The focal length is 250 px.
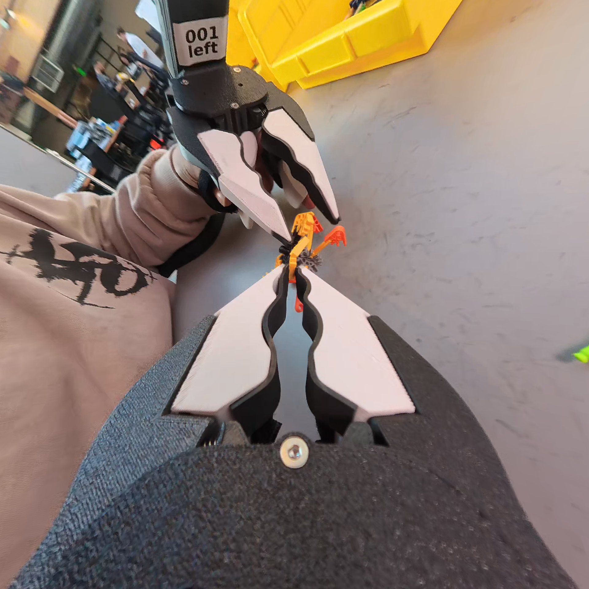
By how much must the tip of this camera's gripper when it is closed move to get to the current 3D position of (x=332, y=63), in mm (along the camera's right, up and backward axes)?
(39, 226, -104)

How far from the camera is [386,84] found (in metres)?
0.235

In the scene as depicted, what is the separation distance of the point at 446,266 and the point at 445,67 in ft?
0.581

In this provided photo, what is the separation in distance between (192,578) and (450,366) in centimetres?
12.2

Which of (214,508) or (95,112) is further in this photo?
(95,112)

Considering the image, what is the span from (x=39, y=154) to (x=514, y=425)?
3.361 meters

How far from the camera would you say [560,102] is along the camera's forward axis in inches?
5.25

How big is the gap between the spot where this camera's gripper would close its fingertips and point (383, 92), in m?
0.212

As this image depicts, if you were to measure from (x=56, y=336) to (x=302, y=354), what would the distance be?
0.223m

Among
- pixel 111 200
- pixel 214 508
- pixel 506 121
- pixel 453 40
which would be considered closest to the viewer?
pixel 214 508

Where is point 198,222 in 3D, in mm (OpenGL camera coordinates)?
(-132, 98, -339)

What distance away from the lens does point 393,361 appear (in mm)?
78

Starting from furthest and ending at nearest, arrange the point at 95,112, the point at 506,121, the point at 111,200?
the point at 95,112
the point at 111,200
the point at 506,121

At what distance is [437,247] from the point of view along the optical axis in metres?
0.145

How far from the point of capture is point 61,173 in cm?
230.8

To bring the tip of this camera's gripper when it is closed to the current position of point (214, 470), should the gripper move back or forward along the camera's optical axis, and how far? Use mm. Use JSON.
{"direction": "back", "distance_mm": 104}

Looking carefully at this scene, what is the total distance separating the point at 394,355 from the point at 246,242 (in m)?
0.239

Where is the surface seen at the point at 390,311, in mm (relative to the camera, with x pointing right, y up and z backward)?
(58, -10, -148)

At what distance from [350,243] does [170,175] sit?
0.227 meters

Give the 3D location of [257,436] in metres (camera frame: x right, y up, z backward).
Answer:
(-0.025, -0.097, -0.168)

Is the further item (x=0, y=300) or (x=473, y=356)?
(x=0, y=300)

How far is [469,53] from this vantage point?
0.611ft

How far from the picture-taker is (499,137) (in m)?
0.147

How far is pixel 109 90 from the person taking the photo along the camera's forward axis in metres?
3.480

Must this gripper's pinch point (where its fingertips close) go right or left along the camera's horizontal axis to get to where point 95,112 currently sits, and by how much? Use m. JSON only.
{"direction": "left", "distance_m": 3.115}

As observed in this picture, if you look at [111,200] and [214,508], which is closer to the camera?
[214,508]

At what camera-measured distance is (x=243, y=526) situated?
0.138ft
